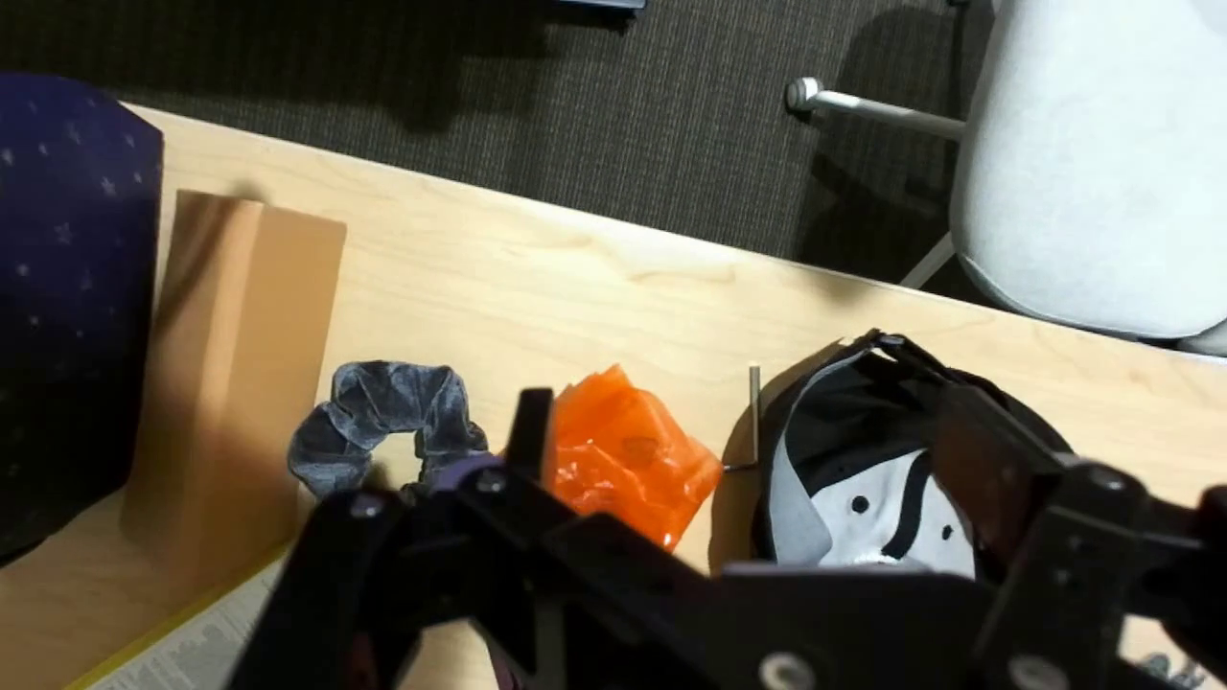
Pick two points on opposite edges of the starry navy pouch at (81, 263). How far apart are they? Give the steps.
Real size: about 18.2 cm
Edges: (81, 83), (81, 512)
Size in pixels = 512 - 83 = 429 px
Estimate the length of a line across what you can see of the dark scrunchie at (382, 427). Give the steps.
Real size: about 8.0 cm
Edges: (293, 434), (469, 417)
Size in pixels = sqrt((469 - 293)^2 + (434 - 417)^2) = 177 px
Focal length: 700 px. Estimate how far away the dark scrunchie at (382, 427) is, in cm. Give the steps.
Depth = focal length * real size / size in pixels = 700 * 8.0 / 177 = 31.6 cm
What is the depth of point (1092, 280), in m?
0.762
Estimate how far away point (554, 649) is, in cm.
9.9
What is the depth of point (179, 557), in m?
0.285
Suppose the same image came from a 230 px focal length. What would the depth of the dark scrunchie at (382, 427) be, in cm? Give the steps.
Depth = focal length * real size / size in pixels = 230 * 8.0 / 177 = 10.4 cm
